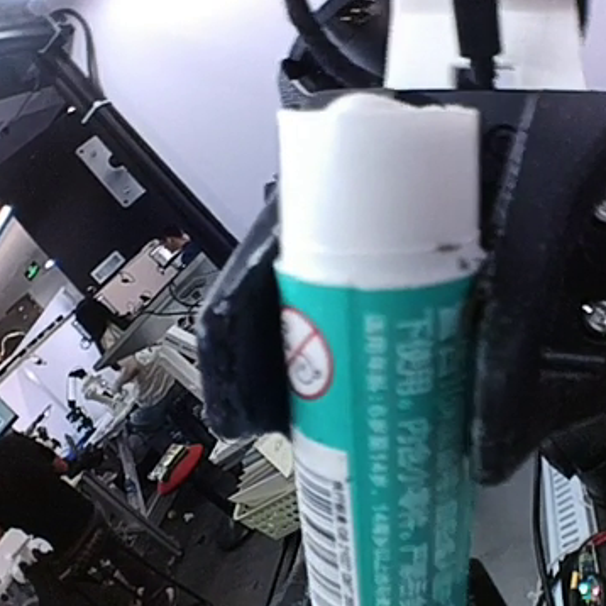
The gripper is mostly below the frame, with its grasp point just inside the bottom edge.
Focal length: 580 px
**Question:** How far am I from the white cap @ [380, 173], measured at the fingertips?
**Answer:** Approx. 2.9 in

